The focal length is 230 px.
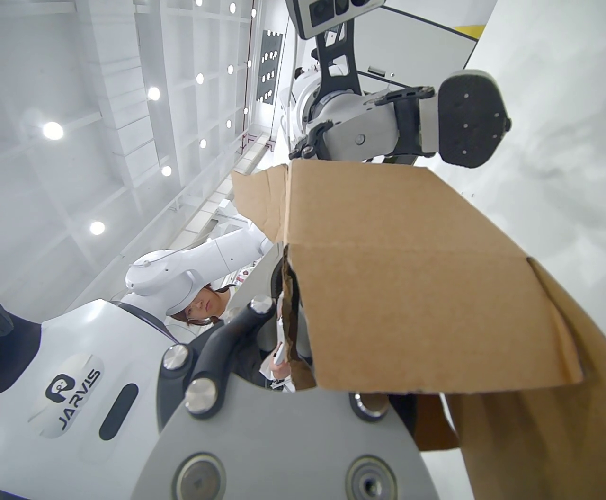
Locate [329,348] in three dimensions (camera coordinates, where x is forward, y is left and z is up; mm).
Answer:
(50, -8, -25)

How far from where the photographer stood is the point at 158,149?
15.463ft

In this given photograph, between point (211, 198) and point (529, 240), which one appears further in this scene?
point (211, 198)

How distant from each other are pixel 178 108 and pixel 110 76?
50.60 inches

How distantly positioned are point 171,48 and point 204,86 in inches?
42.65

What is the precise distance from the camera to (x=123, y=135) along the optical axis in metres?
3.934

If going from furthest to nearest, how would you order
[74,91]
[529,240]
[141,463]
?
[74,91], [141,463], [529,240]

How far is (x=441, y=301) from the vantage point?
0.056 metres

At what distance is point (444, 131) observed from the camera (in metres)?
0.143

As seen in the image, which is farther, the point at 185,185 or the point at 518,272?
the point at 185,185

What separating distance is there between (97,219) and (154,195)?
3.860 feet

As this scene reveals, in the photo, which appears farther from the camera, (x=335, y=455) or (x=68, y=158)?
(x=68, y=158)

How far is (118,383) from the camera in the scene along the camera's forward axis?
28.7 cm

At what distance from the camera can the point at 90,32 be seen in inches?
114.72

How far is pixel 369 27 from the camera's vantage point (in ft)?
3.531

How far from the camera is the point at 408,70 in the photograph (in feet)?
3.640

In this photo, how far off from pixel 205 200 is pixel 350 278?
6.584 metres

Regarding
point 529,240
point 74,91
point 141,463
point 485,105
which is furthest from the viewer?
point 74,91

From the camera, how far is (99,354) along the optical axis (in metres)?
0.295

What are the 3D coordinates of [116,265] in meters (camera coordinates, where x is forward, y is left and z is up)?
(4.260, 3.494, -0.572)

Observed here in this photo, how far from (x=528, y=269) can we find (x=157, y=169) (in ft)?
18.732

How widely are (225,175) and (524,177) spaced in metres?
6.957

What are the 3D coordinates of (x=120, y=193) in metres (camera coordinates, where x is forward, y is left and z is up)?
(4.195, 3.347, 0.816)
